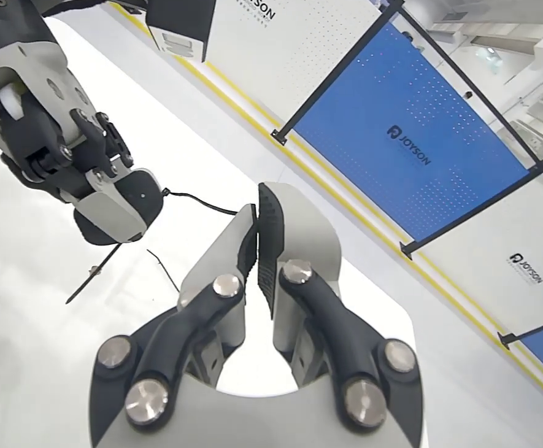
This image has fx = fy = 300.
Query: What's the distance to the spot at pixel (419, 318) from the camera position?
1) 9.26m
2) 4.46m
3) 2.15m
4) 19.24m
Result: 3)
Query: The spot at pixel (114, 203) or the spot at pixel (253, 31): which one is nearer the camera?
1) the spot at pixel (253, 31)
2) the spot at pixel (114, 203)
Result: 2)
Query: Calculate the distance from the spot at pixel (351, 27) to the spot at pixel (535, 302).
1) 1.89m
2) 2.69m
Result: 2)
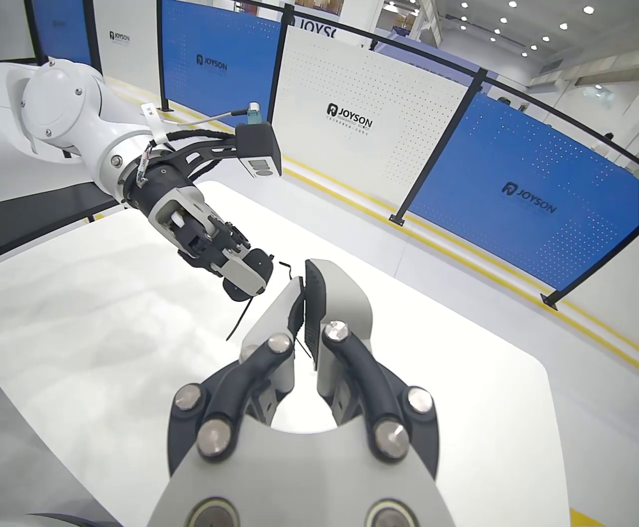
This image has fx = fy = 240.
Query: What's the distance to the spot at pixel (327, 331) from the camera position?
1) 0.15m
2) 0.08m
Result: 2)
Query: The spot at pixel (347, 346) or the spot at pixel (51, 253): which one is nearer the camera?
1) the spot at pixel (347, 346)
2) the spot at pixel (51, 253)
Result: 1)
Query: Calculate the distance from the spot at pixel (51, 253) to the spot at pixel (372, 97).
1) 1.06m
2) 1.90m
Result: 2)
